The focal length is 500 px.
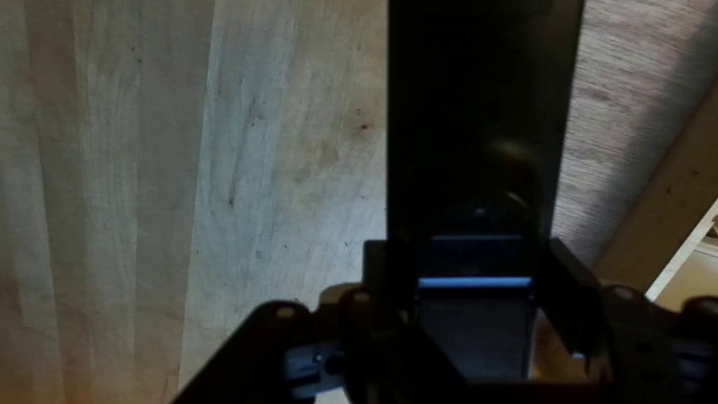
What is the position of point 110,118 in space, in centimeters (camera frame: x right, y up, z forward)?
(-16.8, 5.7, 34.2)

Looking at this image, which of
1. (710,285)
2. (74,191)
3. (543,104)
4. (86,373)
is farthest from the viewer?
(710,285)

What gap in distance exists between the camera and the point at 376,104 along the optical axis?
31.2cm

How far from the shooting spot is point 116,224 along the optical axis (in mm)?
387

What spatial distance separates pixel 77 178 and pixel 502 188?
33.7 centimetres

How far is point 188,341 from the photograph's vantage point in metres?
0.45

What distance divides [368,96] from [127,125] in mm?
166

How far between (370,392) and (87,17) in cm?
30.7

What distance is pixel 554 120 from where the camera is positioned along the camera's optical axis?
0.435 feet

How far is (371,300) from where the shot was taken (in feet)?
0.40

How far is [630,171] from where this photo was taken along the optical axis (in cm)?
43.8

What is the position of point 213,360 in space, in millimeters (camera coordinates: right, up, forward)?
(-29, -32, 101)

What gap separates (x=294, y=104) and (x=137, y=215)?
15.8 cm

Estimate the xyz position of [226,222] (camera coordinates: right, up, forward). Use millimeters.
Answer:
(-99, -16, 375)

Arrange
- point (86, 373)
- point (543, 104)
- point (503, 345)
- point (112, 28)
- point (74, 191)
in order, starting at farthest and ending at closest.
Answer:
point (86, 373), point (74, 191), point (112, 28), point (503, 345), point (543, 104)

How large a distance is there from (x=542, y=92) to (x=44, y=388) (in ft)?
1.82

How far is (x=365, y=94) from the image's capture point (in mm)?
310

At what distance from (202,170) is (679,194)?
38.0cm

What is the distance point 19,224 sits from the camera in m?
0.40

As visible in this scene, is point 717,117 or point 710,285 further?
point 710,285

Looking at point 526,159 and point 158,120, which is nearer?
point 526,159

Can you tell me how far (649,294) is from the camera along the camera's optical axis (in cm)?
42.0

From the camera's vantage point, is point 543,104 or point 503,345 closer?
point 543,104
